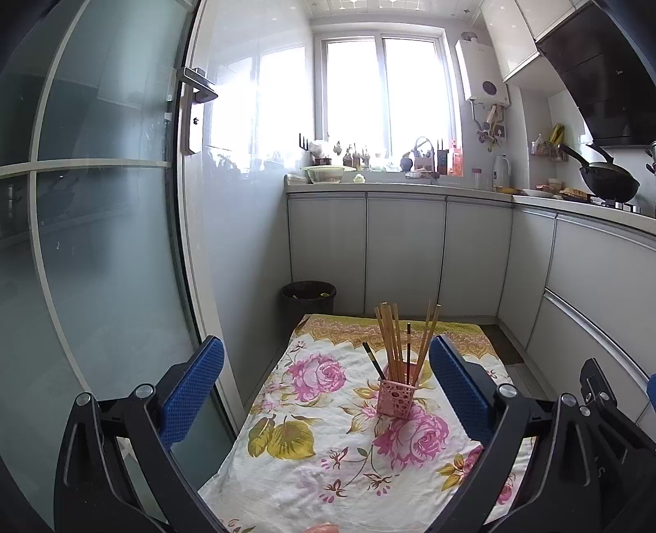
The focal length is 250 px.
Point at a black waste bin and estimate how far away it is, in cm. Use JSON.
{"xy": [308, 302], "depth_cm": 105.6}
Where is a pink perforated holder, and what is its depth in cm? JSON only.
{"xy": [395, 397], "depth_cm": 43.3}
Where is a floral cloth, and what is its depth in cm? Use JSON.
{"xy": [315, 456], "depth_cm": 35.8}
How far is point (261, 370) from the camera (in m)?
0.99
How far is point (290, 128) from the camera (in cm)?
123.3
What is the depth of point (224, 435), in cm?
48.7
